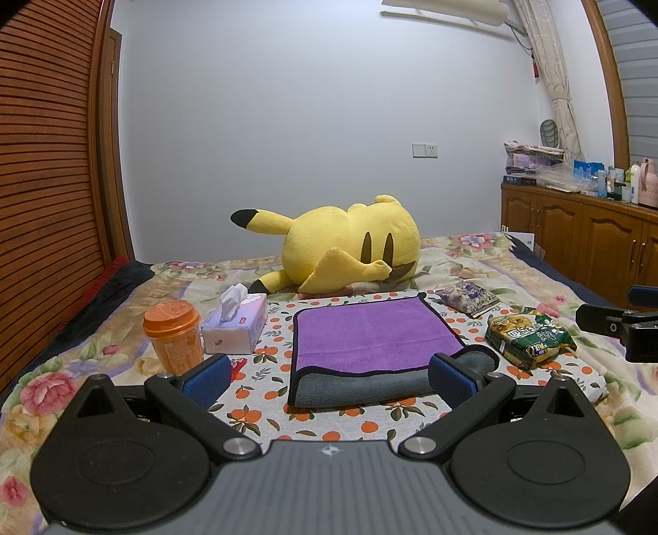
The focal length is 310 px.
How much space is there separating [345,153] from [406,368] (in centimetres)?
158.7

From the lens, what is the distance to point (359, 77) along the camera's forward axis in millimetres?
1577

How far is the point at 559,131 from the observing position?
1407 mm

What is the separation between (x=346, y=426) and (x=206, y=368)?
11.04 inches

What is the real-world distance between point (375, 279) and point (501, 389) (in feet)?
2.327

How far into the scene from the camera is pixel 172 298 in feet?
2.560

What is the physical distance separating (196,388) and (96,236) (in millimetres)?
987

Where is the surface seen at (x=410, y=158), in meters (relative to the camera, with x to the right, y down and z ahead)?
(0.496, -0.797, 1.775)

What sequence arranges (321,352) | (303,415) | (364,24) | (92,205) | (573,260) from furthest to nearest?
(364,24) > (573,260) > (92,205) > (321,352) > (303,415)

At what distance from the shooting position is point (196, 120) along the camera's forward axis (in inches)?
62.01

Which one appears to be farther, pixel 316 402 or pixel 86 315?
pixel 86 315

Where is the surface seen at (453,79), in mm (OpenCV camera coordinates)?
(818, -1382, 1595)

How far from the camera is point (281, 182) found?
1.768 metres

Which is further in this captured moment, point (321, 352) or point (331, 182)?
point (331, 182)

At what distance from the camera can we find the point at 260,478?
5.0 cm

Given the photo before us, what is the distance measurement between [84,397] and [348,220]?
0.806 m

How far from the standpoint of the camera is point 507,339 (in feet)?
1.447

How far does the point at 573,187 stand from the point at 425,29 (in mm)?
1403

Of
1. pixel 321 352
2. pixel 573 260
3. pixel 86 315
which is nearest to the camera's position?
pixel 321 352

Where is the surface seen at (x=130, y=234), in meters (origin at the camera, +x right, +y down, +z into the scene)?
(-1.383, -0.349, 1.760)

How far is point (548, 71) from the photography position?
1.232m

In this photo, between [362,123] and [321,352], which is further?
[362,123]

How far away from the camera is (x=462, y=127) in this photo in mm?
1715
